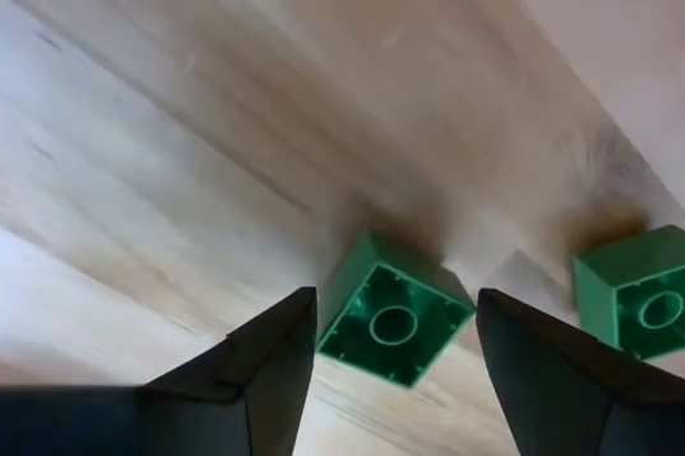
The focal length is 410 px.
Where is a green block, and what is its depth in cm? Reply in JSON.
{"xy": [651, 278], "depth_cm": 11.6}
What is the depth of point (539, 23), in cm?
10.5
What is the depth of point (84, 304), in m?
0.12
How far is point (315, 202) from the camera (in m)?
0.12
